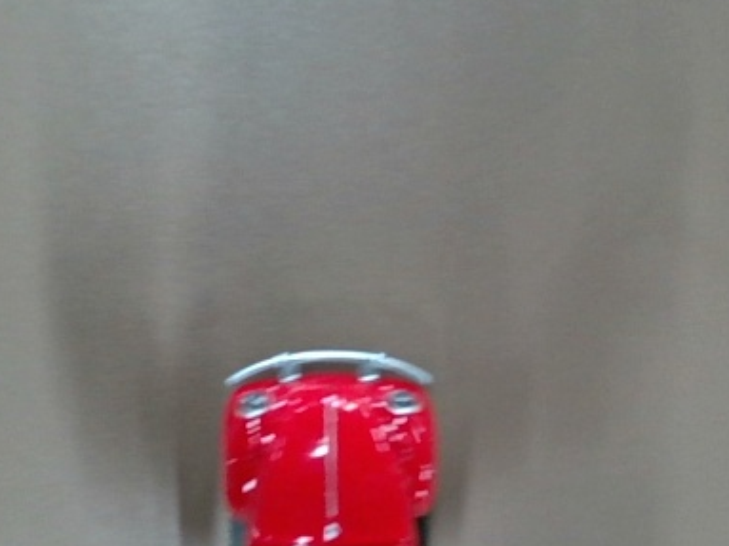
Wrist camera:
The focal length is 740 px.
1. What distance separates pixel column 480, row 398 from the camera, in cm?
16.7 centimeters
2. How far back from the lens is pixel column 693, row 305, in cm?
17.1 centimeters
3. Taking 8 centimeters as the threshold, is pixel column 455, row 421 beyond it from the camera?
yep
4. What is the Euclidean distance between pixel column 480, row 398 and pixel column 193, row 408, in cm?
6.5 centimeters
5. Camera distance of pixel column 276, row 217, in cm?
16.3 centimeters
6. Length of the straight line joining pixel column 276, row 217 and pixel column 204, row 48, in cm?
3.9 centimeters
